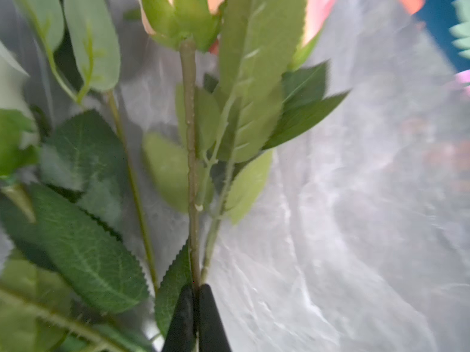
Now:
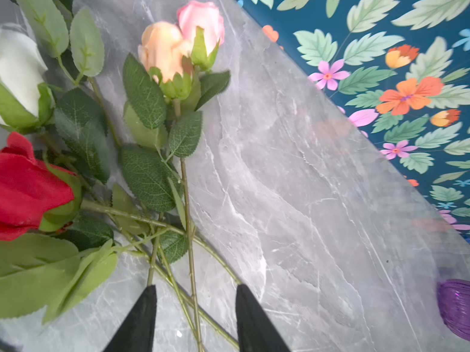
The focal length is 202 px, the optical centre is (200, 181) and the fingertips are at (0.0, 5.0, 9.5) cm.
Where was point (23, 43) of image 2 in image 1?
out of view
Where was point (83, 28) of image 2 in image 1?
[82, 4]
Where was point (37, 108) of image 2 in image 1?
out of view
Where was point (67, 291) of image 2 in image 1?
out of view
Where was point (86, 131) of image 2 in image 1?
[92, 194]
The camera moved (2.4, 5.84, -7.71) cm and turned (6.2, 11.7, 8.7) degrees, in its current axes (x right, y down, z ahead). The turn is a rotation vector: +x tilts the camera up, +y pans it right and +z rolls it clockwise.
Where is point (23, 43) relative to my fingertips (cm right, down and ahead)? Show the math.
Same point in image 1: out of view, so can't triangulate
Depth by eye ≈ 13.9 cm
Right of the camera ≈ -12.2 cm
Down from the camera ≈ -9.0 cm
Offset = (right, down, depth) - fingertips = (-12.2, -9.0, 13.9) - (0.0, 5.0, 9.5) = (-12.2, -14.0, 4.4) cm
Between the fingers? no
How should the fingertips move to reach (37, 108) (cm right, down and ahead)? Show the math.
Same point in image 1: out of view, so can't triangulate
Depth by eye ≈ 14.0 cm
Right of the camera ≈ -11.3 cm
Down from the camera ≈ -4.8 cm
Offset = (right, down, depth) - fingertips = (-11.3, -4.8, 14.0) - (0.0, 5.0, 9.5) = (-11.3, -9.8, 4.5) cm
Between the fingers? no
